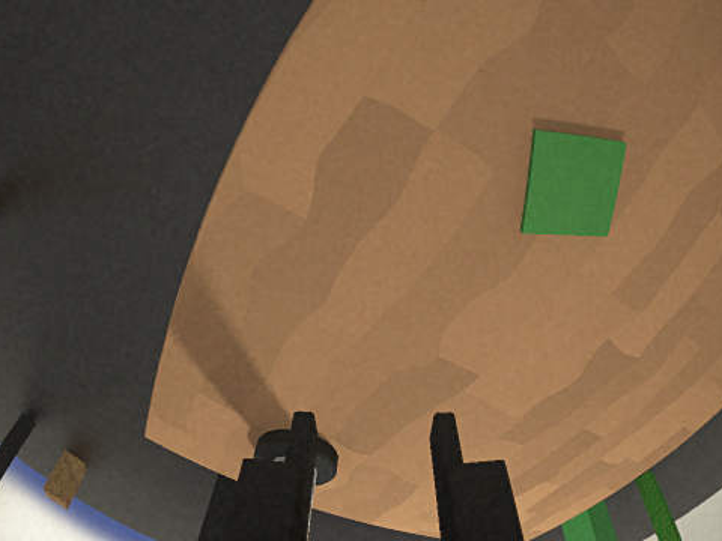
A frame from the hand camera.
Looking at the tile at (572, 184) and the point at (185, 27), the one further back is the point at (185, 27).
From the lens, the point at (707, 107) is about 16.7 centimetres away.
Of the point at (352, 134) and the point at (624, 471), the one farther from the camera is the point at (624, 471).
